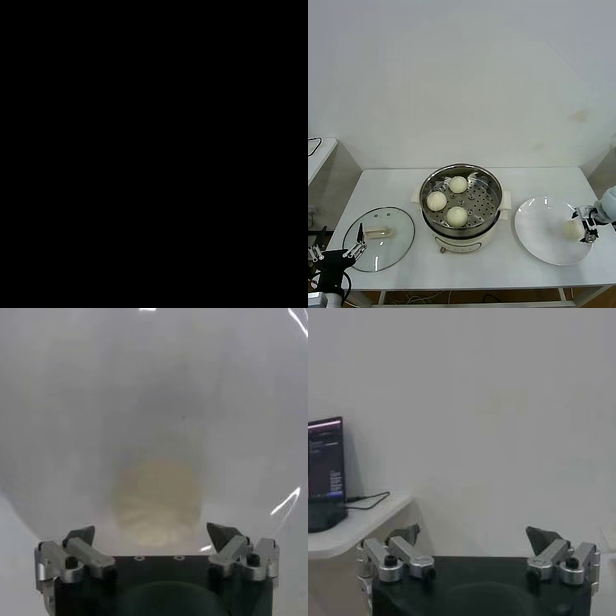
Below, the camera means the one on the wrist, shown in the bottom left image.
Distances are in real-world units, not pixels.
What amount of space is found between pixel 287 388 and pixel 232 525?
15.0 cm

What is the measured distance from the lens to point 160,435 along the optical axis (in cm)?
25.6

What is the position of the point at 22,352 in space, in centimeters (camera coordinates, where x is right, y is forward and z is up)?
(-10.2, 20.7, 8.4)

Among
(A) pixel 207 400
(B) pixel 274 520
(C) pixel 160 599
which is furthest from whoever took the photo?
(B) pixel 274 520

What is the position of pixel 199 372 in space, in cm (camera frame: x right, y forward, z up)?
(4.1, 26.2, 8.3)

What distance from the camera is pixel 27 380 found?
212 mm

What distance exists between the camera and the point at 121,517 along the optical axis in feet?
0.820

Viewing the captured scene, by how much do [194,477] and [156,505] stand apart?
0.045 m

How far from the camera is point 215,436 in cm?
27.3

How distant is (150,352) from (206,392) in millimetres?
65

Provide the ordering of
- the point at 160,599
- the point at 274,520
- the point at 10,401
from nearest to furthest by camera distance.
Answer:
the point at 160,599 < the point at 10,401 < the point at 274,520

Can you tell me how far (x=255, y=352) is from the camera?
0.275m

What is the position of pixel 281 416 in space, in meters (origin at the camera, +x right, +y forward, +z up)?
(0.131, 0.291, 0.046)

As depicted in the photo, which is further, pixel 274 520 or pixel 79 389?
pixel 274 520

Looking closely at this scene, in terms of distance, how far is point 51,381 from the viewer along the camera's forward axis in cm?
22.0

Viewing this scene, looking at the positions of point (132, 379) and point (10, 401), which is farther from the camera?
point (132, 379)

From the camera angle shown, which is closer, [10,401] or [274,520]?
[10,401]

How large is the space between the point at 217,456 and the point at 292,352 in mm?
127

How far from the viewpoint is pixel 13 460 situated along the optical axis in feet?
0.697

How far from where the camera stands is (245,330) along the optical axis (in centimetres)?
26.9

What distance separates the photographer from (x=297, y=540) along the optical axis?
0.319m

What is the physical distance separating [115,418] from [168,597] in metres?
0.158

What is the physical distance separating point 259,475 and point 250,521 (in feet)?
0.159
